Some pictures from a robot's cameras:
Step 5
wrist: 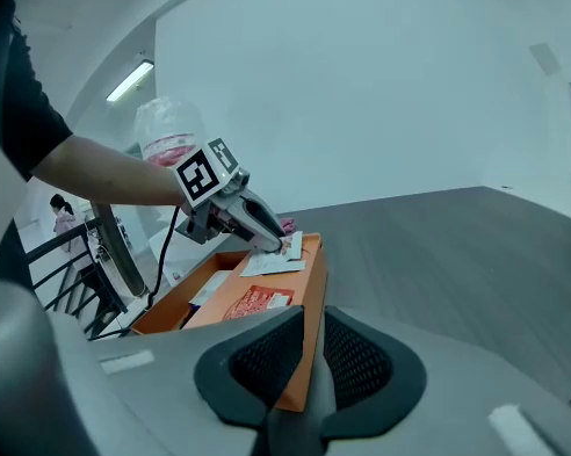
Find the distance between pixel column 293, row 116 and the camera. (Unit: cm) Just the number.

62.2

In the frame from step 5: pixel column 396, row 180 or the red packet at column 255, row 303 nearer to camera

red packet at column 255, row 303

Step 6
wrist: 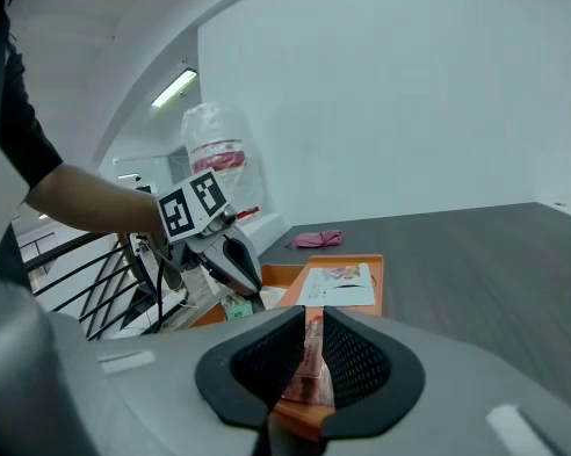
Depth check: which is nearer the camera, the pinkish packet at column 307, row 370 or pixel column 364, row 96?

pinkish packet at column 307, row 370

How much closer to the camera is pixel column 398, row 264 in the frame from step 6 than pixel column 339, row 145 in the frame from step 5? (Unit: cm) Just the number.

28.5

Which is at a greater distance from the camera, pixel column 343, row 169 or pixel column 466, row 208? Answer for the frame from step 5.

pixel column 343, row 169

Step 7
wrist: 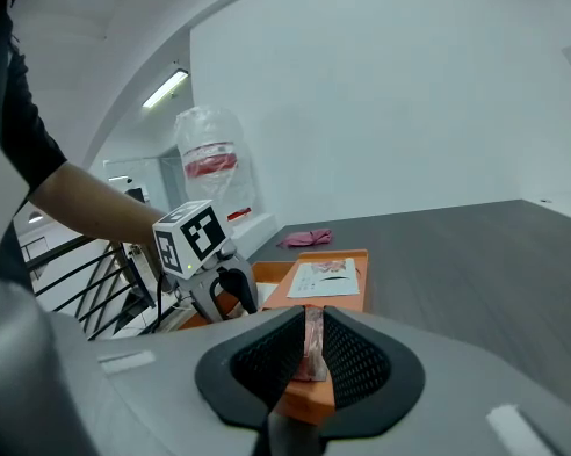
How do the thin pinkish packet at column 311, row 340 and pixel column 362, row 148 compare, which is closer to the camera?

thin pinkish packet at column 311, row 340

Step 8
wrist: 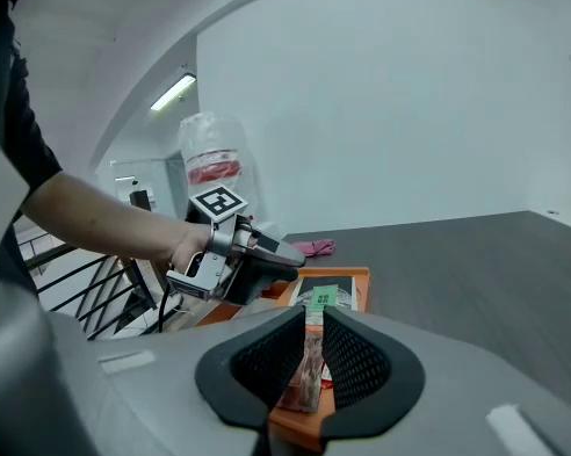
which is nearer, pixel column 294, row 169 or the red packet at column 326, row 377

red packet at column 326, row 377

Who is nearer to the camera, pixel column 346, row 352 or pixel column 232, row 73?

pixel column 346, row 352

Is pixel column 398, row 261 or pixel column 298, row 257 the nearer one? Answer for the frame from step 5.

pixel column 298, row 257

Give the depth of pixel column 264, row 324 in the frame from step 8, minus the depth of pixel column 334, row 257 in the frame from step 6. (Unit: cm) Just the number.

-20.7

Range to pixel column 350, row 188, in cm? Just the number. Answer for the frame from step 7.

67.0

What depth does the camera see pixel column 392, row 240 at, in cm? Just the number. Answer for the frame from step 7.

44.4

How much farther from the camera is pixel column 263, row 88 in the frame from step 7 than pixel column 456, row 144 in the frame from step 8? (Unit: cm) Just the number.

22.6

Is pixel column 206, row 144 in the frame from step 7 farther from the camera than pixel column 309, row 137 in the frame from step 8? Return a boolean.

False

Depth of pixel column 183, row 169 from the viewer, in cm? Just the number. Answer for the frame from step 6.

342.3

